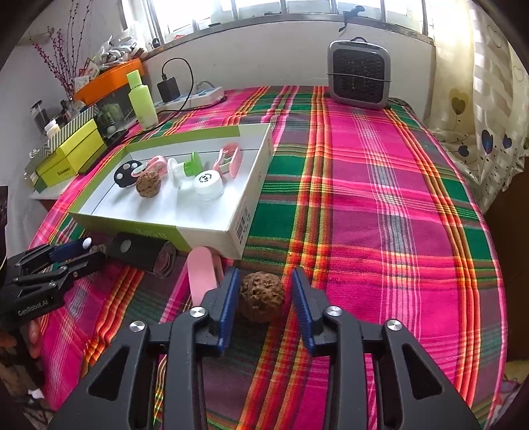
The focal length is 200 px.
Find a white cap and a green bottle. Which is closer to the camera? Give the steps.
White cap: pixel (208, 184), depth: about 17.4 cm
Green bottle: pixel (140, 97), depth: about 32.8 cm
Comparison: 17.4 < 32.8
Closer to the camera: white cap
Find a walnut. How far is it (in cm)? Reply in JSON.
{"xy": [261, 293], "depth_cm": 10.4}
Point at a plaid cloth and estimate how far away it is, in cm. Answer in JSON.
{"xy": [364, 202], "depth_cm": 16.0}
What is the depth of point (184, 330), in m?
0.066
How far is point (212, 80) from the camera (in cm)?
52.1
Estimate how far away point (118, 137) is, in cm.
37.2
